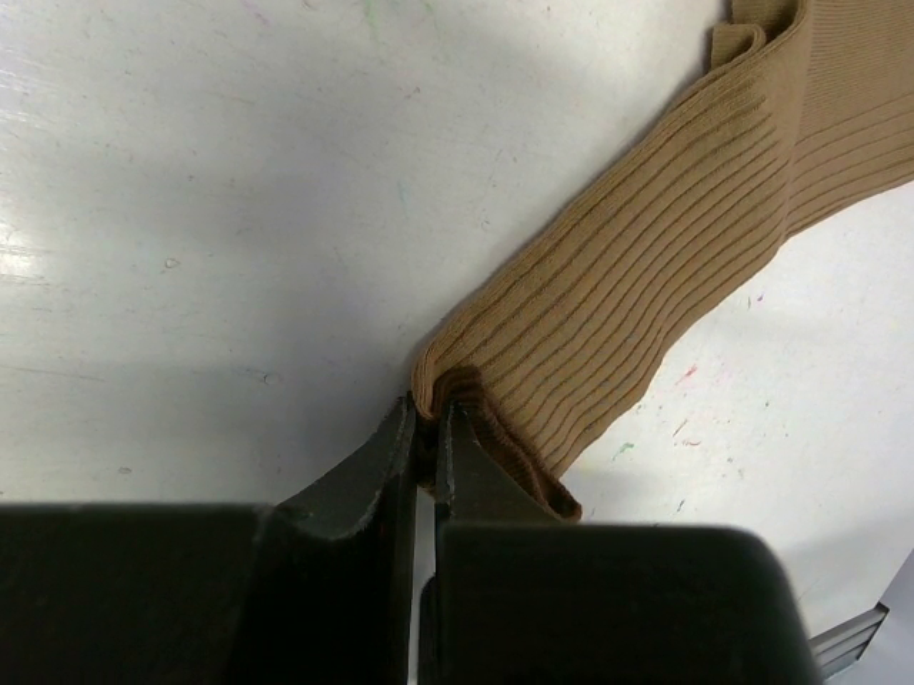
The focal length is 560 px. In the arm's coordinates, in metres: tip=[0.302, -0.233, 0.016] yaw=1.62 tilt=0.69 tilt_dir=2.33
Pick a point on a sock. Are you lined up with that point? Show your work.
Sock: at (794, 129)
Going straight down, the gripper lands at: (418, 398)
Error right in the picture ≈ 0.129 m
Error up in the picture ≈ 0.067 m
Picture right, in the arm's axes = (cos(yaw), sin(yaw)) = (cos(1.62), sin(1.62)) = (-0.049, 0.999)
Picture up, in the arm's axes = (-sin(yaw), cos(yaw)) = (-0.999, -0.049)
Move = error right · picture right + error up · picture up = 0.129 · (-0.049, 0.999) + 0.067 · (-0.999, -0.049) = (-0.073, 0.126) m
New position = tip + move = (0.302, -0.233) + (-0.073, 0.126) = (0.229, -0.107) m
Distance to move = √((-0.073)² + 0.126²) = 0.146 m
Lined up (within 0.02 m)? 0.146 ≥ 0.02, so no
